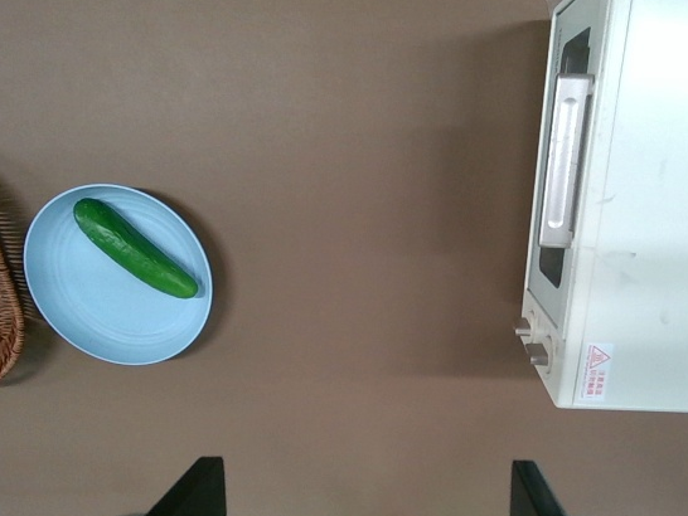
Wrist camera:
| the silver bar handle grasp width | 1.0 inches |
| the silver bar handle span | 5.3 inches |
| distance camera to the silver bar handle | 14.4 inches |
